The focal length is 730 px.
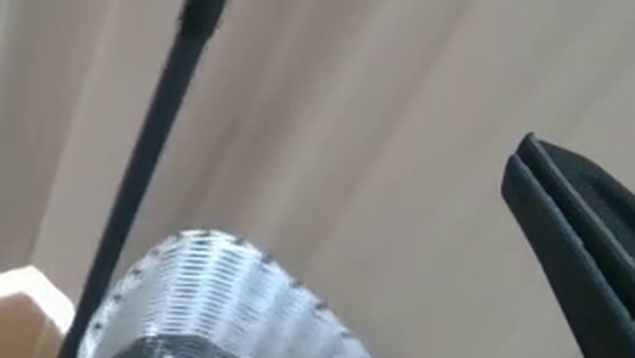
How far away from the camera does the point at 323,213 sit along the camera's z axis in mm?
906

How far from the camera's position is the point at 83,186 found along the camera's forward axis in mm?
862

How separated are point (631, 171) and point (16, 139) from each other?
0.697 meters

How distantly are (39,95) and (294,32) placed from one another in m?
0.291

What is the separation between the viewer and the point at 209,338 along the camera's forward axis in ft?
2.282

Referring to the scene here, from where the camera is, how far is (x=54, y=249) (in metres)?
0.943

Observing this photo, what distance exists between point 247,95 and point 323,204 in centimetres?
18.7

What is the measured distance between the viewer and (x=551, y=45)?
75.1cm

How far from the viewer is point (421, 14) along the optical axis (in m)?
0.721

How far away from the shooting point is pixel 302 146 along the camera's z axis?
0.830m

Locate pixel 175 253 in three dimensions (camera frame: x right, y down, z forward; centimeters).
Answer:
(-13.1, 7.0, 65.6)

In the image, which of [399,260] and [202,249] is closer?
[202,249]

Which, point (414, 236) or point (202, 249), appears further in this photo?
point (414, 236)

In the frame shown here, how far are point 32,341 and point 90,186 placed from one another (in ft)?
0.768

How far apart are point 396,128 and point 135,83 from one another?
0.289 m

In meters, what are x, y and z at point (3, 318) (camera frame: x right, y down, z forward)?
(-0.418, 0.188, 0.911)

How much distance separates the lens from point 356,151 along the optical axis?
0.838 meters

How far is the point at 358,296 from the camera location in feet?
3.342

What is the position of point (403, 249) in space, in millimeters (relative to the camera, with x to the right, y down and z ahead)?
(106, 91, 953)

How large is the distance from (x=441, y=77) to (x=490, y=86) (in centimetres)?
5.3
